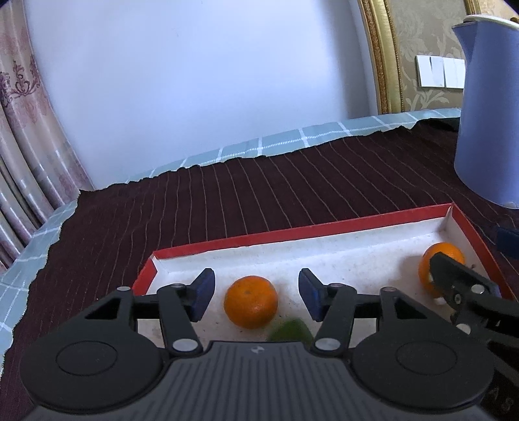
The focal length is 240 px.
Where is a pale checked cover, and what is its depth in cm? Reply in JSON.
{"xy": [292, 142], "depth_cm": 45.5}
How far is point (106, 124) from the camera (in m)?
0.775
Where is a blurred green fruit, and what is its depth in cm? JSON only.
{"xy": [292, 330], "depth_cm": 17.3}
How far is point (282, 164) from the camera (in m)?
0.388
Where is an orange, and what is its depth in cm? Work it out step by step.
Location: (251, 301)
Endpoints: (232, 283), (270, 321)
Size in pixels = √((270 − 232)² + (321 − 283)²) = 54 px
Physical size ≈ 4.2 cm
Depth = focal length × physical size / size in pixels = 240 × 4.2 / 54 = 18.7 cm
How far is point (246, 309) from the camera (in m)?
0.172
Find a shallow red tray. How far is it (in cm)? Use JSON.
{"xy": [292, 235], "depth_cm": 21.6}
